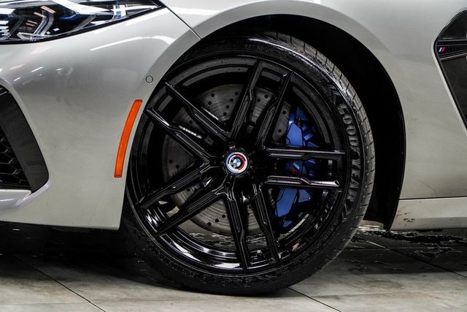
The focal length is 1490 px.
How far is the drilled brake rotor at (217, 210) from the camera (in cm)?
373.5
